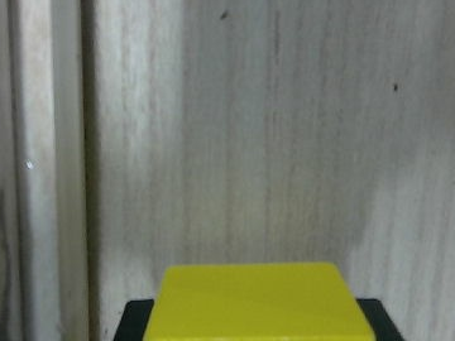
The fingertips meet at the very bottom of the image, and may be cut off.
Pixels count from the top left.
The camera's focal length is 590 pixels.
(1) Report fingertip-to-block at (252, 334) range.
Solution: 1.2 inches
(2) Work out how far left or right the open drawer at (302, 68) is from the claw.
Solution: Right 0.6 inches
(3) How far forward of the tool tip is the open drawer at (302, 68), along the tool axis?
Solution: 0.8 inches
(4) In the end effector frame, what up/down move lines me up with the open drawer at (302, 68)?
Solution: Up 2.8 inches
